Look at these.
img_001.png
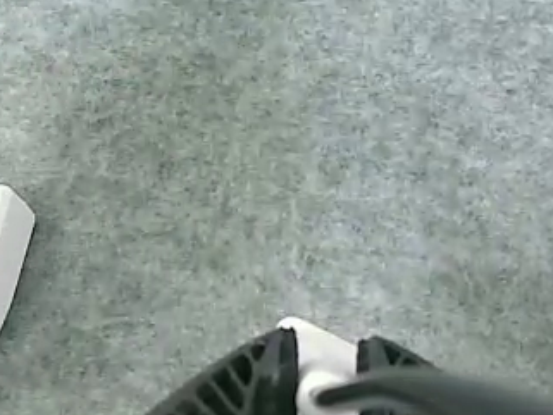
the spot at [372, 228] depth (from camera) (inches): 10
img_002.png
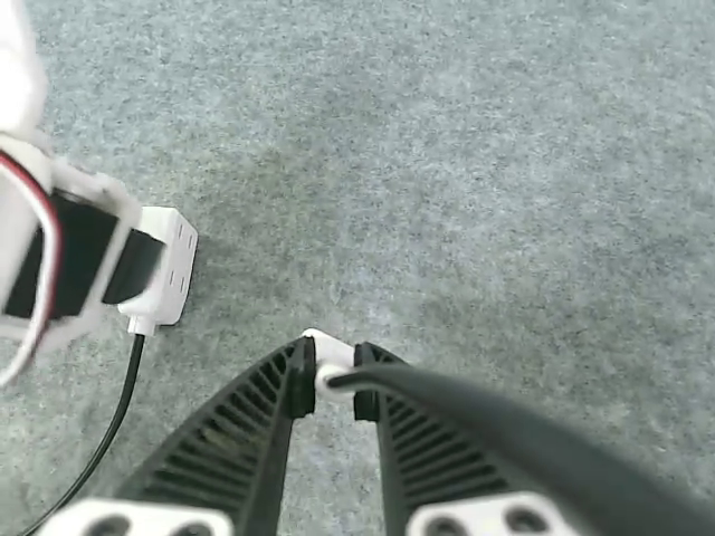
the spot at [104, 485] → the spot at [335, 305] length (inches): 5
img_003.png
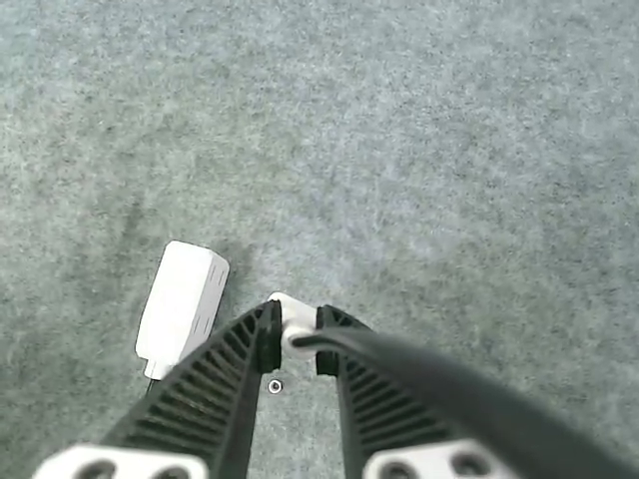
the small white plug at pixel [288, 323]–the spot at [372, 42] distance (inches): 7
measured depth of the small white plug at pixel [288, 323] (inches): 5
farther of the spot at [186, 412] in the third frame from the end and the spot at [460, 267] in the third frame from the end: spot at [460, 267] in the third frame from the end
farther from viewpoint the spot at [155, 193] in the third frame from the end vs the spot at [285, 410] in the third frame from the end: spot at [155, 193] in the third frame from the end
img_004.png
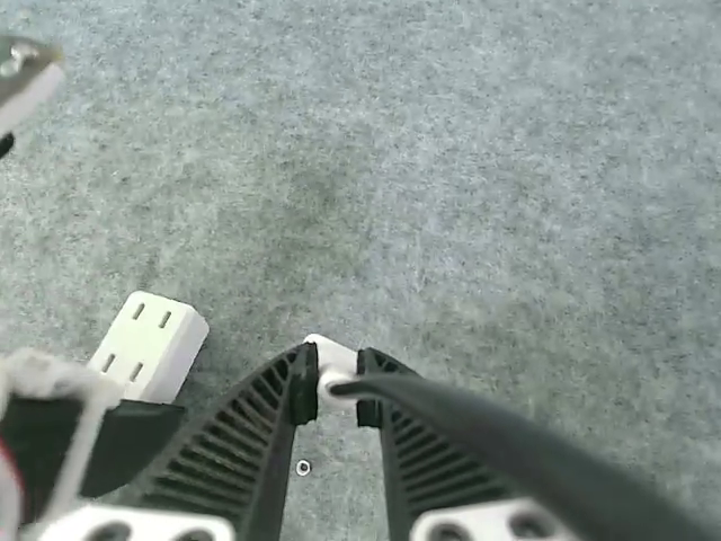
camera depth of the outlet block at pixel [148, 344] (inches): 8
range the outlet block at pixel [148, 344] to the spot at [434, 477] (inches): 6
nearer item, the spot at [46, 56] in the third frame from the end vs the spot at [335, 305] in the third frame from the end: spot at [335, 305] in the third frame from the end
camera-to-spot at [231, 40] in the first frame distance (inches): 11
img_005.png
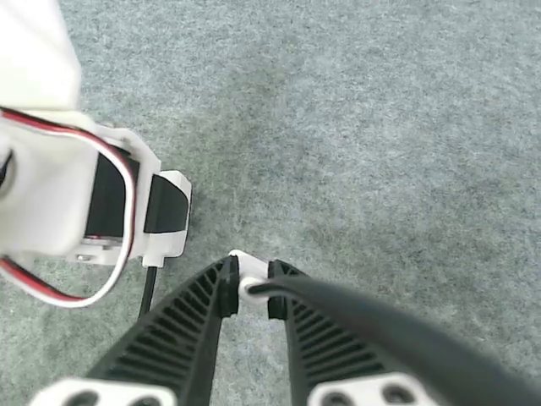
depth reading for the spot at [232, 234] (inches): 9
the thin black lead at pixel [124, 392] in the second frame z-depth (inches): 9
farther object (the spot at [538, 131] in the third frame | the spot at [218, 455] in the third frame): spot at [538, 131] in the third frame
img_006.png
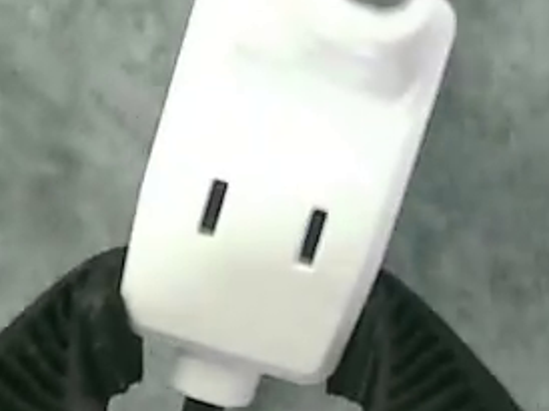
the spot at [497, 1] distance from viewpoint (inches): 5
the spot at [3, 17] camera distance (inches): 5
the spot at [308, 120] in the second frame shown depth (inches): 11
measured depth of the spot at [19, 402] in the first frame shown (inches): 10
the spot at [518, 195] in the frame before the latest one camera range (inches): 9
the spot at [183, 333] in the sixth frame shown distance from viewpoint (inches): 5
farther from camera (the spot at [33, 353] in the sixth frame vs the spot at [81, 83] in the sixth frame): spot at [81, 83] in the sixth frame
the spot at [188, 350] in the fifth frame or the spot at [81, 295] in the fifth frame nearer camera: spot at [188, 350] in the fifth frame
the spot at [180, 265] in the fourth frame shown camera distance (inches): 9
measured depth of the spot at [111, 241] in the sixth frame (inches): 6
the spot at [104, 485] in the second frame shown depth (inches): 9
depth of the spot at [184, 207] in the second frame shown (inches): 10
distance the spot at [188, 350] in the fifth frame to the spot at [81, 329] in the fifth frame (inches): 6
